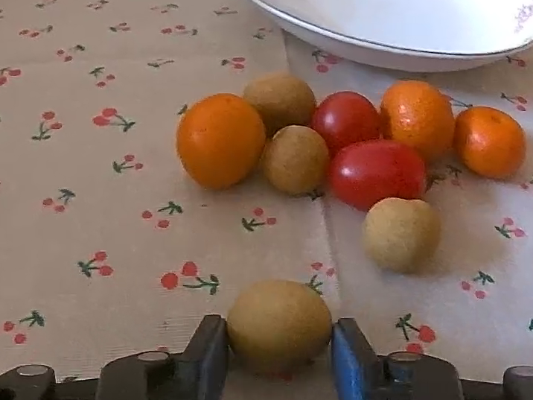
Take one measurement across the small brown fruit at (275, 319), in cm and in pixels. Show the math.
Real size ≈ 2.7 cm
Edge pixels: (257, 282), (300, 369)
Apparent size = √((300 - 257)² + (369 - 282)²) = 97 px
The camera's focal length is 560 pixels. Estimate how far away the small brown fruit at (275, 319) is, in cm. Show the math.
Distance from the camera = focal length · real size / apparent size = 560 · 2.7 / 97 = 15.6 cm
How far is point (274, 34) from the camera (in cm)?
28.8
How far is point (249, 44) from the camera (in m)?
0.28
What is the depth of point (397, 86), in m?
0.22
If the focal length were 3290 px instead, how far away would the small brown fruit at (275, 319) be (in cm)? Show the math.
Distance from the camera = focal length · real size / apparent size = 3290 · 2.7 / 97 = 91.6 cm
